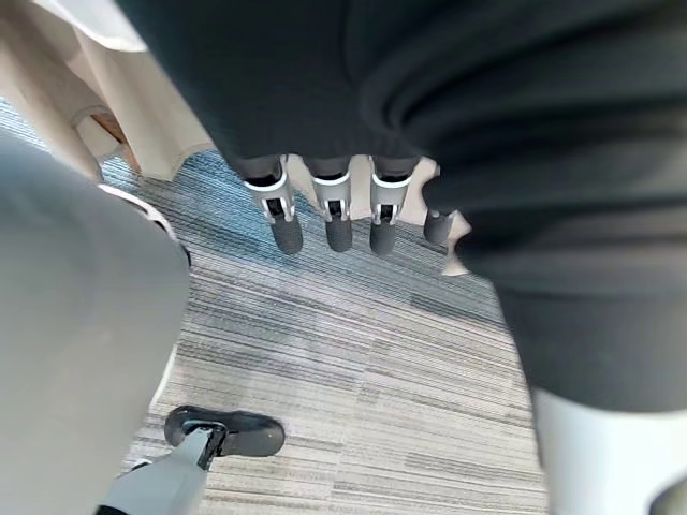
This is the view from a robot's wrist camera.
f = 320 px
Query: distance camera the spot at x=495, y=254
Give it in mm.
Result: 60 mm.
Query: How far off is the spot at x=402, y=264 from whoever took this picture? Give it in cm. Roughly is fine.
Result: 63 cm.
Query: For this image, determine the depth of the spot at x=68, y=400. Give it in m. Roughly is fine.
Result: 0.12 m.
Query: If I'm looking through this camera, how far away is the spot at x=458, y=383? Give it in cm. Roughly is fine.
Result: 69 cm.
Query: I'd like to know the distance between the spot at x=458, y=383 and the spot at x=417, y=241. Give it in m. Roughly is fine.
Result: 0.32 m.
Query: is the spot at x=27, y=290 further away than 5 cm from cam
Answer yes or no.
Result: Yes.
